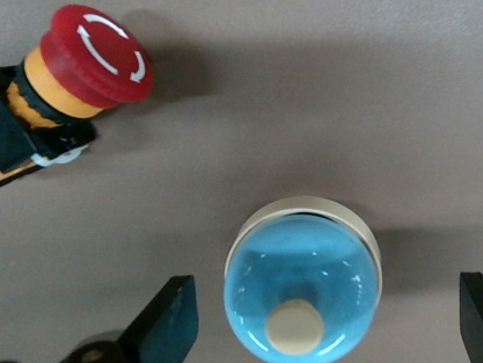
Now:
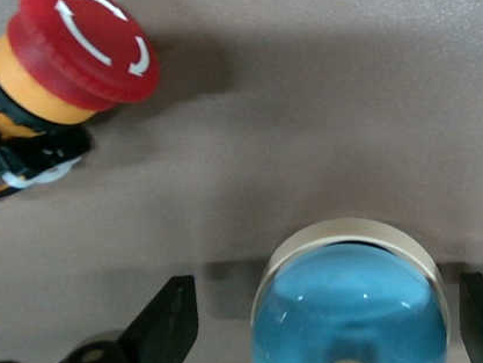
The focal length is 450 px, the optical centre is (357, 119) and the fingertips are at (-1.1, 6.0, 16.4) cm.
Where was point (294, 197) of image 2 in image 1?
[260, 179]
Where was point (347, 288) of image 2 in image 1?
[297, 246]
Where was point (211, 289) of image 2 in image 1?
[192, 252]
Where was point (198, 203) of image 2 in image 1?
[181, 183]
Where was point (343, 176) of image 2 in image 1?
[299, 162]
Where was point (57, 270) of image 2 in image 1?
[65, 237]
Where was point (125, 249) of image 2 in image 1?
[121, 220]
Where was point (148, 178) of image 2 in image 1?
[141, 162]
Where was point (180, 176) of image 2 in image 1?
[166, 162]
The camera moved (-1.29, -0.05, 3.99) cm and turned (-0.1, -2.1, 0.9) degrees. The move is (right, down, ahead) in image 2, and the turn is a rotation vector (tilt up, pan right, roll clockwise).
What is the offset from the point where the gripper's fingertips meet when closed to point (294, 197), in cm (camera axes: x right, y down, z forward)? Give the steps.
In image 1: (260, 179)
Lens distortion: small
Corrected for the turn = (260, 179) rotated by (0.1, 2.1, -0.9) degrees = (278, 179)
Disparity in y = 179 - 197 = -18 px
Pixels from centre = 179 - 119 = 60 px
Depth = (focal length · move down - pixels from centre · move ahead) / disparity = (450 · (-0.05) - 60 · 3.99) / (-18) = (-22.5 - 239.4) / (-18) = -261.9 / (-18) = 14.5 cm
Right of the camera = (x - centre x) · depth / focal length = (294 - 357) · 14.5 / 450 = -2.0 cm
Down from the camera = (y - centre y) · depth / focal length = (197 - 119) · 14.5 / 450 = 2.5 cm
From the fingertips = (right, down, depth) - fingertips = (-2.0, 2.5, 14.5) - (-1.1, 6.0, 16.4) = (-0.9, -3.5, -1.9) cm
Would closing now pinch that exact spot? no
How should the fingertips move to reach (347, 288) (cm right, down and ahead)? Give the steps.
In image 1: (297, 246)
Lens distortion: small
Corrected for the turn = (297, 246) rotated by (0.1, 2.1, -0.9) degrees = (316, 245)
Disparity in y = 245 - 288 = -43 px
Pixels from centre = 245 - 119 = 126 px
Depth = (focal length · move down - pixels from centre · move ahead) / disparity = (450 · (-0.05) - 126 · 3.99) / (-43) = (-22.5 - 502.74) / (-43) = -525.24 / (-43) = 12.2 cm
Right of the camera = (x - centre x) · depth / focal length = (347 - 357) · 12.2 / 450 = -0.3 cm
Down from the camera = (y - centre y) · depth / focal length = (288 - 119) · 12.2 / 450 = 4.6 cm
From the fingertips = (right, down, depth) - fingertips = (-0.3, 4.6, 12.2) - (-1.1, 6.0, 16.4) = (0.8, -1.4, -4.2) cm
Would closing now pinch that exact spot? no
